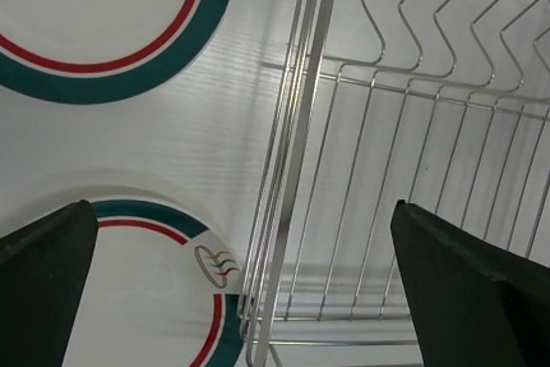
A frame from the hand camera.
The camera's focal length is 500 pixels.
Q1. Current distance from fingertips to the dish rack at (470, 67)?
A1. 34.7 centimeters

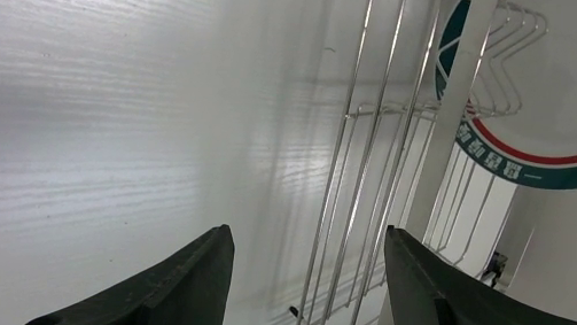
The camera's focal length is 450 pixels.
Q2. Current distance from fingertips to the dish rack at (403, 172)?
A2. 32.5 centimeters

